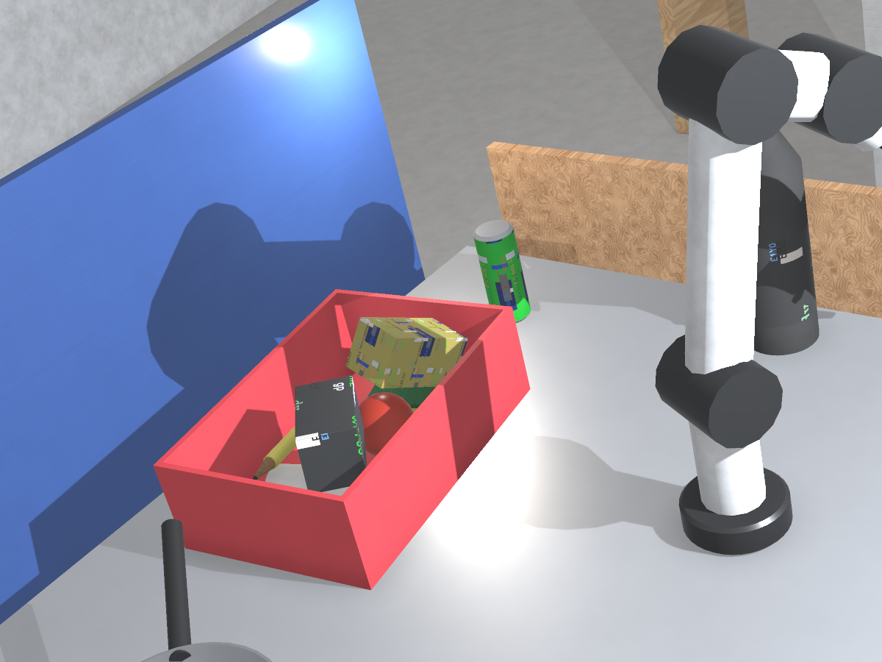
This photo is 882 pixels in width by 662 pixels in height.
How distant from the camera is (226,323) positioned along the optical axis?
2027 millimetres

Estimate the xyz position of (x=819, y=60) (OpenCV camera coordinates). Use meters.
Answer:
(0.350, -0.250, 1.388)

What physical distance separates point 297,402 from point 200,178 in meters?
0.413

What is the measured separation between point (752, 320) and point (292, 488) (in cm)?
50.6

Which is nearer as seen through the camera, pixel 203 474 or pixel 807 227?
pixel 203 474

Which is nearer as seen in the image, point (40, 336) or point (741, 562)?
point (741, 562)

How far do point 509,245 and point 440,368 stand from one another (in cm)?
22.6

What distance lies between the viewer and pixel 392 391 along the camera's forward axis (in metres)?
1.852

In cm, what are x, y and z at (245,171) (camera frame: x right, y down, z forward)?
(-26.1, -21.4, 200.6)

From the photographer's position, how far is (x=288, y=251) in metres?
2.094

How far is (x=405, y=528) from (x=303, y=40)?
2.464 feet

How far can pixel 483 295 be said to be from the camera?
2080mm

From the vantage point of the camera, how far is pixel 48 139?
5.656 meters

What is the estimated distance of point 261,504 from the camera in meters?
1.605

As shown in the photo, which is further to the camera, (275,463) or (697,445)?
(275,463)

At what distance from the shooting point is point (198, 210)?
76.88 inches

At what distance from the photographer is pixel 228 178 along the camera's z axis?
1984 mm
